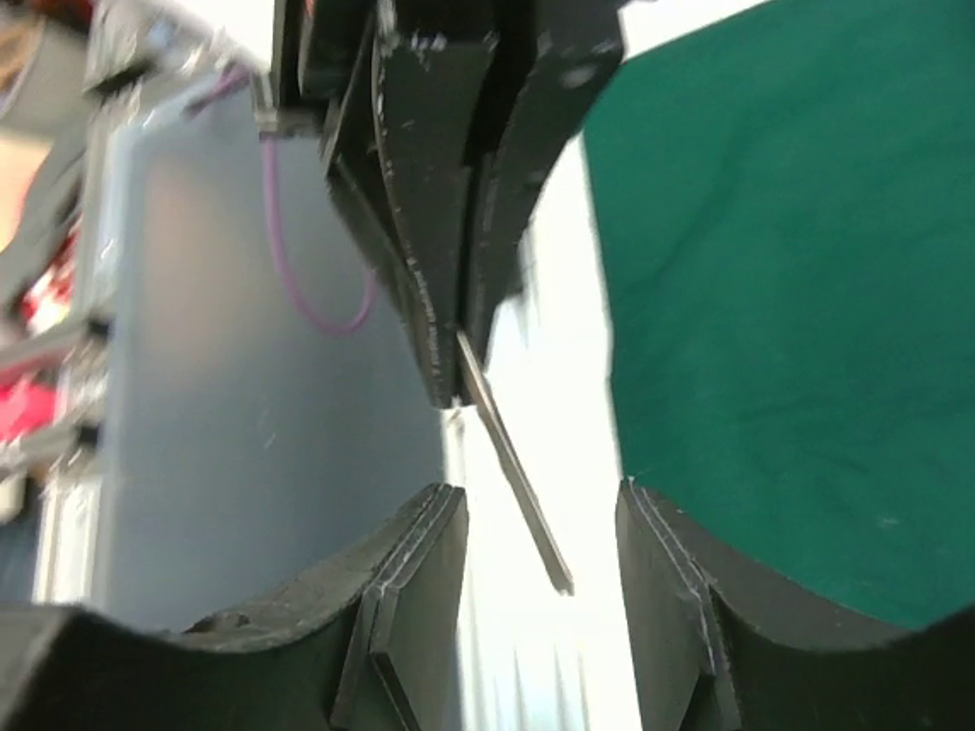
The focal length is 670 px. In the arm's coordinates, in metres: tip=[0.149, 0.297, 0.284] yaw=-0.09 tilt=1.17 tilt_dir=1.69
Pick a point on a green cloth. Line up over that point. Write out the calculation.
Green cloth: at (842, 205)
Spot straight below the gripper: (742, 544)
Offset right in the picture: about 0.077 m
Offset up in the picture: about 0.207 m
Picture right, in the arm's axes = (cos(yaw), sin(yaw)) = (cos(-0.09), sin(-0.09)) = (0.996, -0.090)
Picture up, in the arm's axes = (-sin(yaw), cos(yaw)) = (0.090, 0.996)
Move = offset right * picture right + offset up * picture up = 0.077 * (0.996, -0.090) + 0.207 * (0.090, 0.996) = (0.095, 0.199) m
New position = tip + move = (0.149, 0.297) + (0.095, 0.199) = (0.244, 0.496) m
Length of the move = sqrt(0.095^2 + 0.199^2) = 0.221 m
Already lined up (within 0.02 m)? 0.221 >= 0.02, so no
